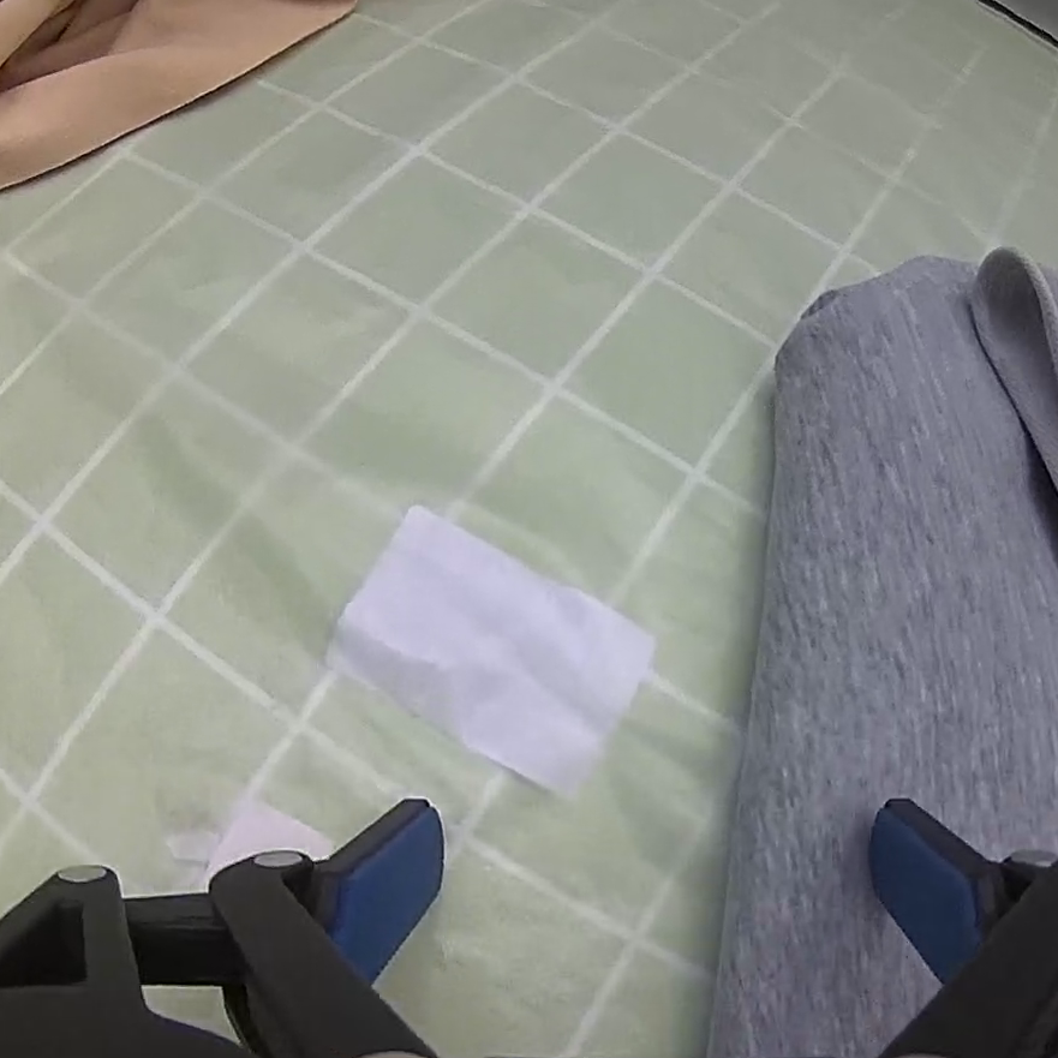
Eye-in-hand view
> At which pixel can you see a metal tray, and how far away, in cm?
The camera can't see the metal tray from here.
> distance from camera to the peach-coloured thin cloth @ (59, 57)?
About 19.9cm from the camera.
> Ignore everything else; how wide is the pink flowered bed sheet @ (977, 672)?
This photo doesn't show any pink flowered bed sheet.
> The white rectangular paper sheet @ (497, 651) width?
3.7cm
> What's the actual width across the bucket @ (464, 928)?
I can't see the bucket here.
